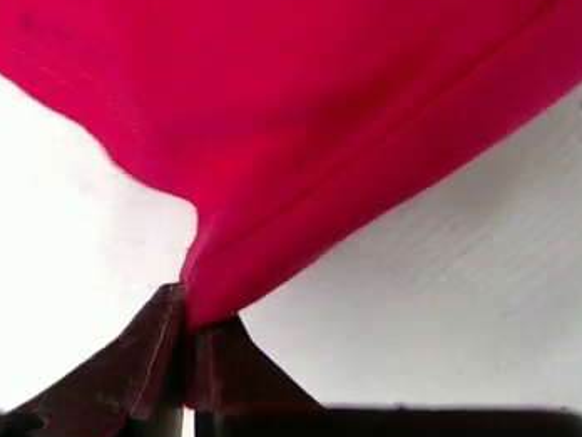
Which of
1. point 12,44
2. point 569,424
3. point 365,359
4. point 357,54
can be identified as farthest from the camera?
point 365,359

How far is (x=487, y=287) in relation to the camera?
167 millimetres

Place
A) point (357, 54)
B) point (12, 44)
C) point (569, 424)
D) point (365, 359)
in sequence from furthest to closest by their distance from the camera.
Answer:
point (365, 359), point (12, 44), point (357, 54), point (569, 424)

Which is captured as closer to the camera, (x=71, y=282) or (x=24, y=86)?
(x=24, y=86)

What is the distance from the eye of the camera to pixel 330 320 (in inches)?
7.27

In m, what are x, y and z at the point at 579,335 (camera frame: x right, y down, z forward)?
(0.070, 0.029, 0.167)

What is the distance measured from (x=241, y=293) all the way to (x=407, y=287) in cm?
4.8

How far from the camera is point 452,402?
0.187 m

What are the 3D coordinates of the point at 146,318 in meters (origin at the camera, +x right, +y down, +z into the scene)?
(-0.026, 0.018, 0.117)

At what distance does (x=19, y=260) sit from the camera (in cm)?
20.8

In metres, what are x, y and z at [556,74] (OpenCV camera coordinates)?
(0.053, -0.029, 0.137)

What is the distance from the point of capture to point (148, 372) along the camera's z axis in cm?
9.1

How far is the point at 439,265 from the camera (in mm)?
168

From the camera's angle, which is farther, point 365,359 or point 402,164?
point 365,359

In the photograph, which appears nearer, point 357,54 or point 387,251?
point 357,54

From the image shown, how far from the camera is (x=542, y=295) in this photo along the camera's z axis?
16.5cm

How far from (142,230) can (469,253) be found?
3.52 inches

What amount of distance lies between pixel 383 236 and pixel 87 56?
0.087 meters

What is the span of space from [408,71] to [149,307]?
0.074 meters

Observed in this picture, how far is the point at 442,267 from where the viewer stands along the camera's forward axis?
0.551 ft

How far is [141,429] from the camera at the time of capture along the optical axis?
2.67 inches

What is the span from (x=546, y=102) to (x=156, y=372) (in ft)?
0.327

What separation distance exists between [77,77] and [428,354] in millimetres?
119
